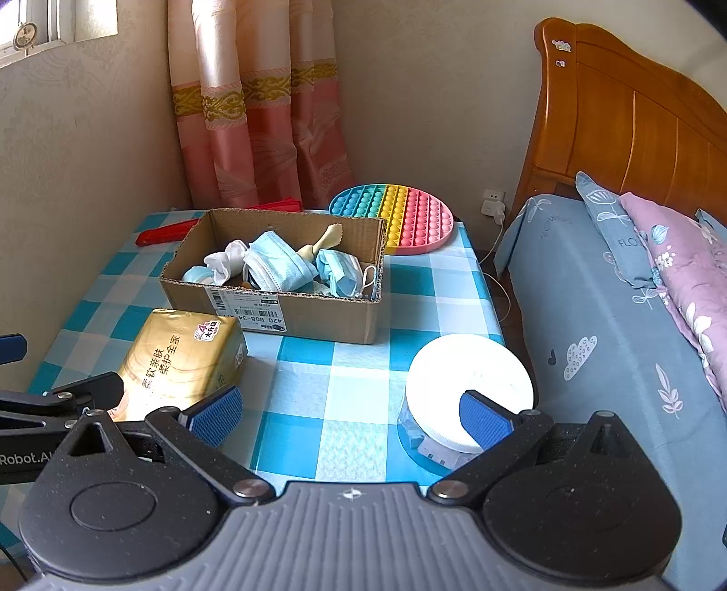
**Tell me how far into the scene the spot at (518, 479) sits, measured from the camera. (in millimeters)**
Around 55 millimeters.

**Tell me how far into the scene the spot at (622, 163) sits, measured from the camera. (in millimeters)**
Around 787 millimeters.

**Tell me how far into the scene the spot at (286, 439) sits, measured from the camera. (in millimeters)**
Around 273 millimeters.

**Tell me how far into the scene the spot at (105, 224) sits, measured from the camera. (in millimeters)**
Around 423 millimeters.

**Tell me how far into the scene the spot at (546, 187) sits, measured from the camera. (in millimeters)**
Around 912 millimeters.

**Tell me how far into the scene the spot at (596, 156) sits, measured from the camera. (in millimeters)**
Around 797 millimeters.

